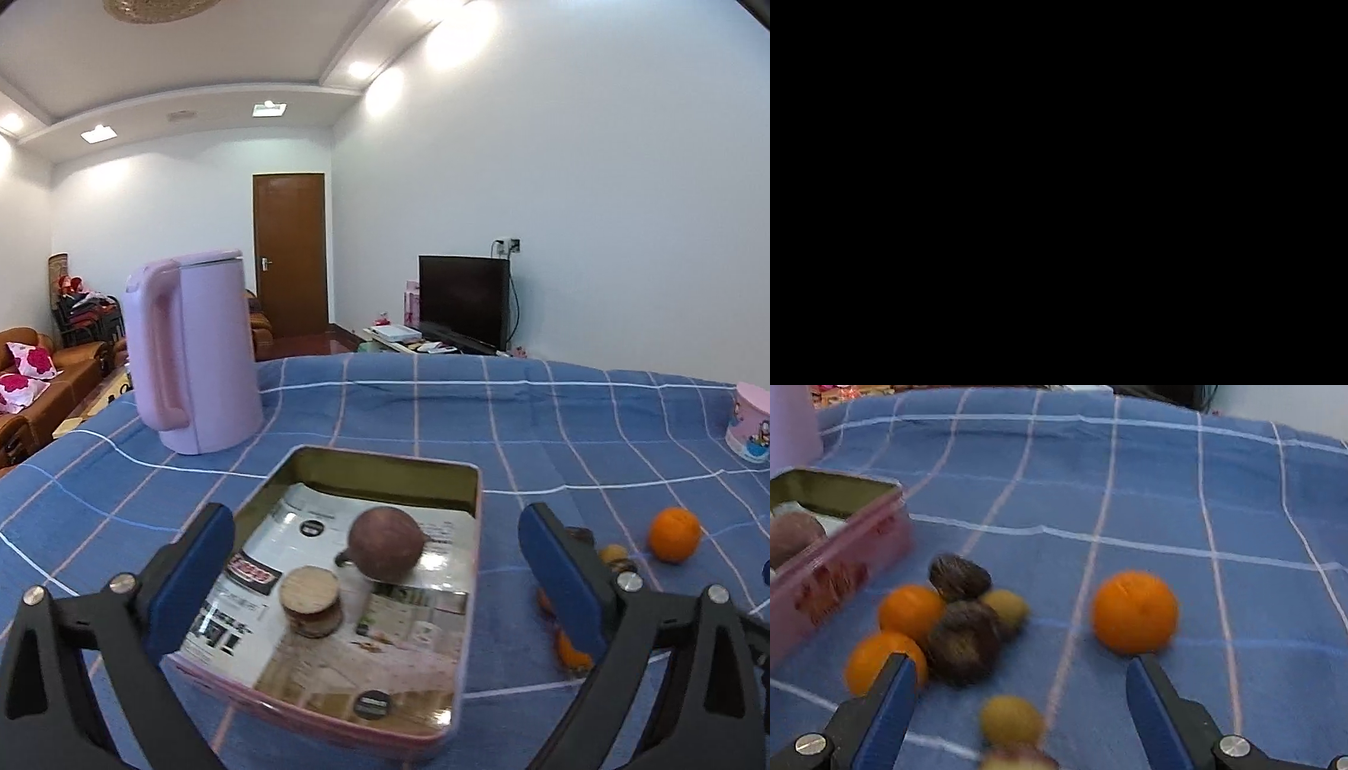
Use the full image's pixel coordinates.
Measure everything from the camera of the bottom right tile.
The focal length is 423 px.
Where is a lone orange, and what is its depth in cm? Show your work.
Pixel: (1135, 611)
Edge pixels: (1090, 612), (1179, 612)
Span in pixels = 1179 - 1090 = 89 px
True span ≈ 4.6 cm
Depth = focal length × true span / span in pixels = 423 × 4.6 / 89 = 21.9 cm
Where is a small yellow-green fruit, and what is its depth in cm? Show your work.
Pixel: (1012, 717)
Edge pixels: (978, 722), (1045, 722)
Span in pixels = 1045 - 978 = 67 px
True span ≈ 2.7 cm
Depth = focal length × true span / span in pixels = 423 × 2.7 / 67 = 17.0 cm
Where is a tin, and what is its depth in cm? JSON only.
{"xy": [795, 621], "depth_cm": 21.7}
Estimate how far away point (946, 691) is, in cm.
19.6
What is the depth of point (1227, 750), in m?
0.07
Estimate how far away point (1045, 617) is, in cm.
24.1
